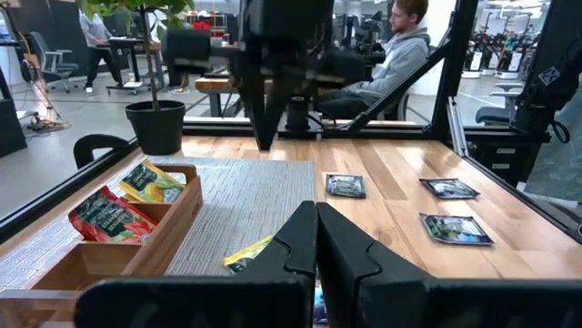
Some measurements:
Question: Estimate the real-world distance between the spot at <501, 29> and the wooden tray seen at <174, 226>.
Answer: 4.843 m

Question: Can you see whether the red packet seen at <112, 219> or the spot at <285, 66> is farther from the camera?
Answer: the red packet seen at <112, 219>

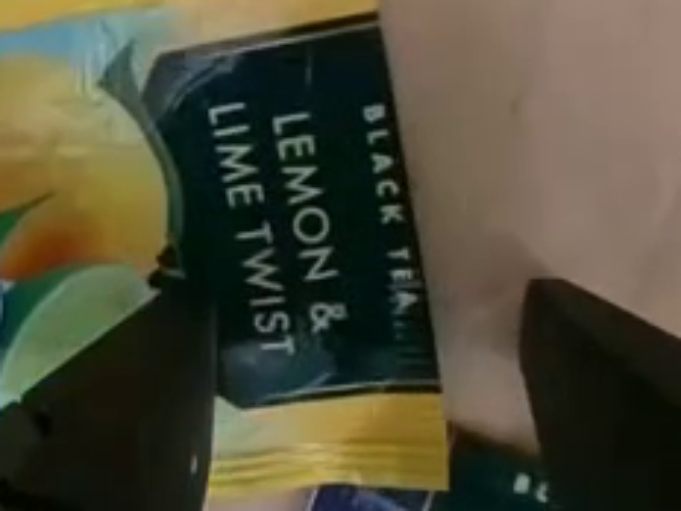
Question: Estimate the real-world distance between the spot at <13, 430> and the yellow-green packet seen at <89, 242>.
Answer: 0.043 m

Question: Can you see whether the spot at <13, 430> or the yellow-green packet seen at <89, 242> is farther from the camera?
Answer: the yellow-green packet seen at <89, 242>

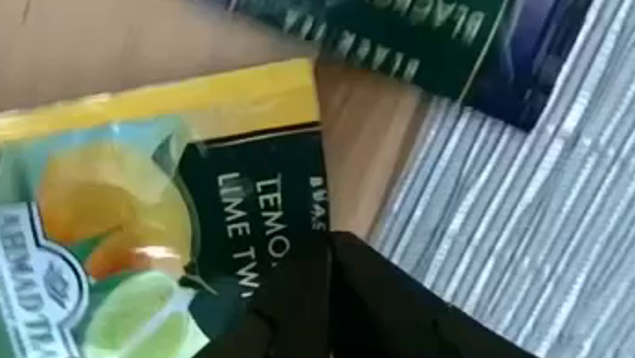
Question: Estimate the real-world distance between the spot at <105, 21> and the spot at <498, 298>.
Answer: 0.089 m

